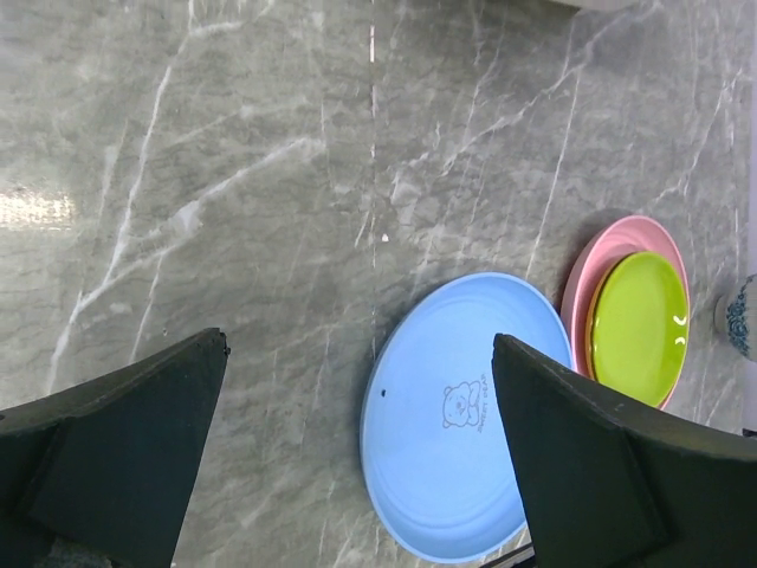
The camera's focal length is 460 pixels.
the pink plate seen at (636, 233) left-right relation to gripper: Right.
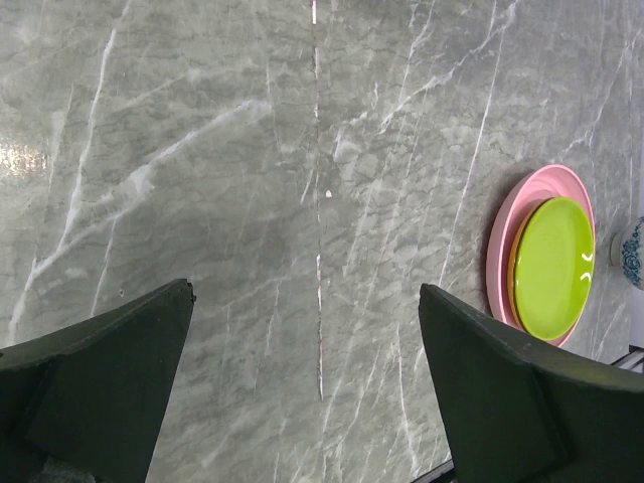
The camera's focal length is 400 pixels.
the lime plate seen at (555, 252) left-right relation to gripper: Right.
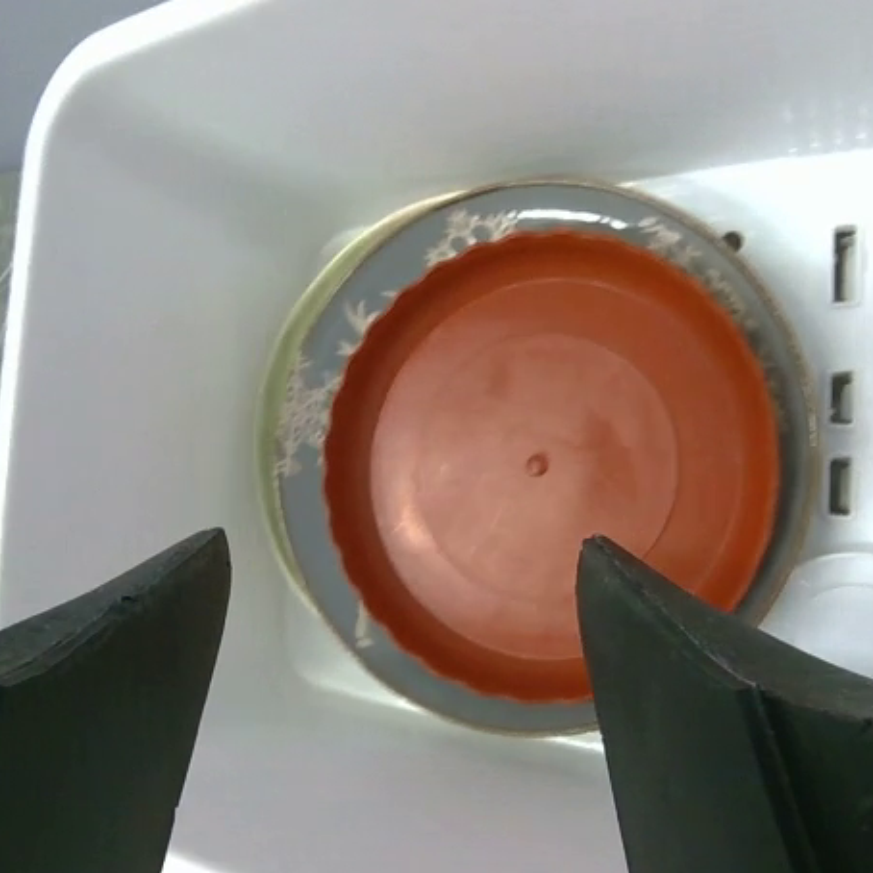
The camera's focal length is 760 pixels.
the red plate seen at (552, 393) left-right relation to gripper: Right.
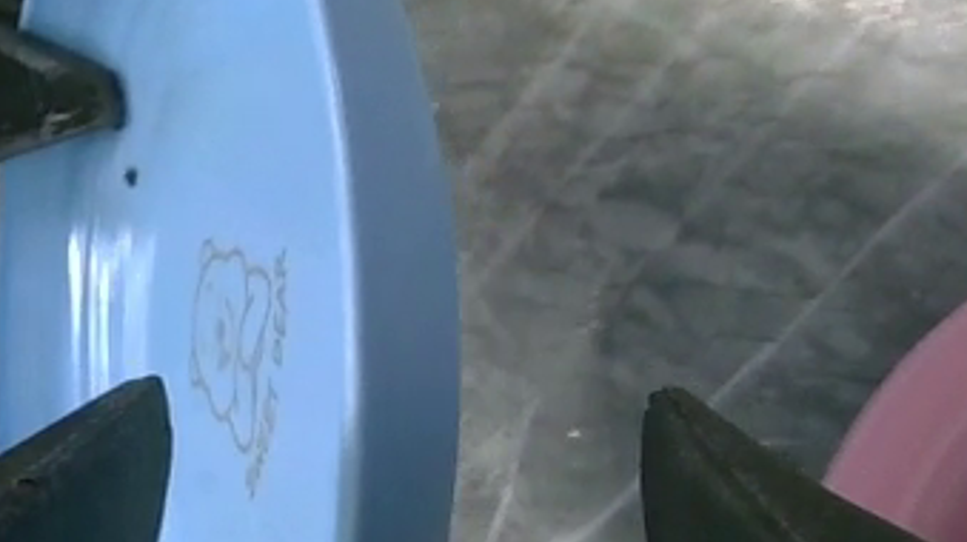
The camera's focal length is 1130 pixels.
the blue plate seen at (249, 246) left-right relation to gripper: Left.
